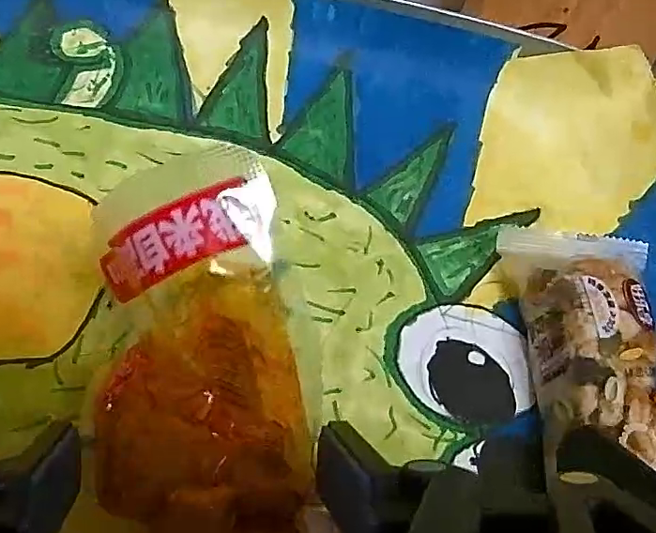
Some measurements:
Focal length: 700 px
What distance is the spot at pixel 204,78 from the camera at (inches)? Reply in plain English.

From the viewpoint of this photo, the spot at pixel 204,78 is 10.0 inches away.

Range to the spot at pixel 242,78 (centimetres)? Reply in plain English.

Looking through the camera, the spot at pixel 242,78 is about 25.8 centimetres away.

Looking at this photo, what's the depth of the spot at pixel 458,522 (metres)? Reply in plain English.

The spot at pixel 458,522 has a depth from the camera of 0.087 metres.

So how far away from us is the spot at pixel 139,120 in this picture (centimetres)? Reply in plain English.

Relative to the camera, the spot at pixel 139,120 sits at a depth of 24.0 centimetres.

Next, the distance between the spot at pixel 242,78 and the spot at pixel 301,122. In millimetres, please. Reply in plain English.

Straight-line distance, the spot at pixel 242,78 to the spot at pixel 301,122: 28 millimetres.

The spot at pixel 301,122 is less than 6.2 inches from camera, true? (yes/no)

no

